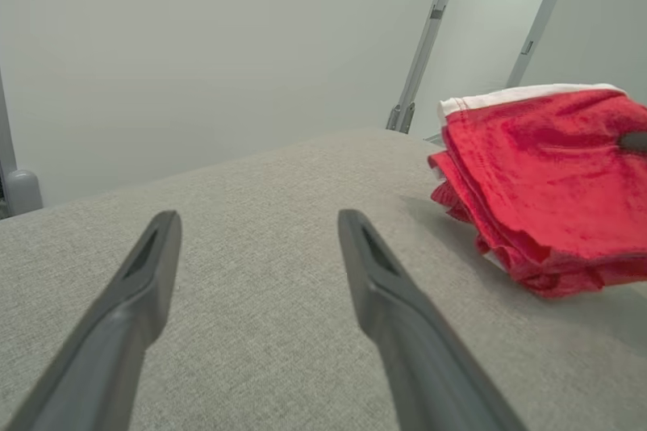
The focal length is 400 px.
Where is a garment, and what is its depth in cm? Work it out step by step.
Location: (567, 183)
Endpoints: (571, 84), (604, 287)
Span in pixels = sqrt((604 - 571)**2 + (287 - 84)**2) = 206 px
True span ~ 14.8 cm
Depth = focal length * true span / span in pixels = 400 * 14.8 / 206 = 28.7 cm
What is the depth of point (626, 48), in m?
0.849
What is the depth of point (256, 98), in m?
0.774
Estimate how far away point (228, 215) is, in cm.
31.1
